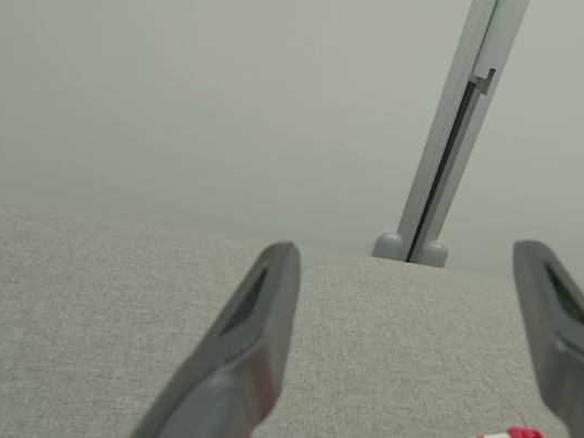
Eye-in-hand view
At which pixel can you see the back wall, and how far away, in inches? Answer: column 46, row 20, 24.5 in
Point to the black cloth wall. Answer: No black cloth wall in view, so I can't say.
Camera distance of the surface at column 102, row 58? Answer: Its depth is about 25.2 in.
